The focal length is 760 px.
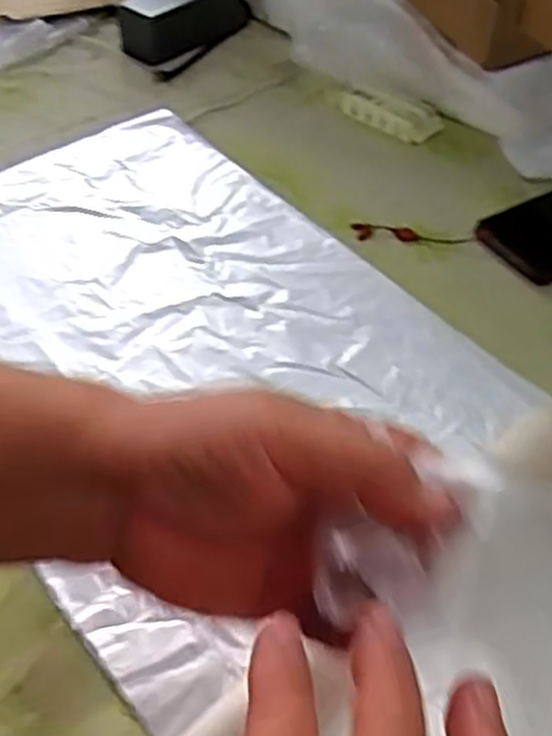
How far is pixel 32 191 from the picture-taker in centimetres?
61.9

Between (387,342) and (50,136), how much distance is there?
373 mm

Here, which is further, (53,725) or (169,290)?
(169,290)

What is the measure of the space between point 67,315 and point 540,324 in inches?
13.22

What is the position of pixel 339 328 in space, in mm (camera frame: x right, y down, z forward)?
(45, -28, 530)

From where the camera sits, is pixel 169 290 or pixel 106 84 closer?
pixel 169 290

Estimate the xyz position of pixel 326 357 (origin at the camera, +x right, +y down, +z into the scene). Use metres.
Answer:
(0.034, -0.007, 0.507)

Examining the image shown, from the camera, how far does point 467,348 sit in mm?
513

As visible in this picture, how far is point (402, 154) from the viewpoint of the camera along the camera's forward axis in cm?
66.4

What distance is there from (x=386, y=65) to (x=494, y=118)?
4.50 inches

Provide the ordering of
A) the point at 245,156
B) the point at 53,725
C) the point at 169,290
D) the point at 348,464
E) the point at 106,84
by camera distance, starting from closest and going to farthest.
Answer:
the point at 348,464, the point at 53,725, the point at 169,290, the point at 245,156, the point at 106,84

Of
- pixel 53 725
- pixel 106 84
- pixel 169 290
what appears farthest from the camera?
pixel 106 84

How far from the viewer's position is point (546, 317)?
545 mm

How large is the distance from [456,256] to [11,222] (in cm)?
35.2

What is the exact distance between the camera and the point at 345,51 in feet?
2.413

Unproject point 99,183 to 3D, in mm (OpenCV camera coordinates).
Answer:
(-148, -156, 633)

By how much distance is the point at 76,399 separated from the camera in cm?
28.2

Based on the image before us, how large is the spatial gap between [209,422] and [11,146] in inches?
19.63

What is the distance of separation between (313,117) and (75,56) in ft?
0.877

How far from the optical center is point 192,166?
648mm

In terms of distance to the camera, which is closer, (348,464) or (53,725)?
(348,464)

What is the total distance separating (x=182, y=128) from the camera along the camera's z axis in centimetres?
68.7

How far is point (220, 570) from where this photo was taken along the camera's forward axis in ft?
0.893
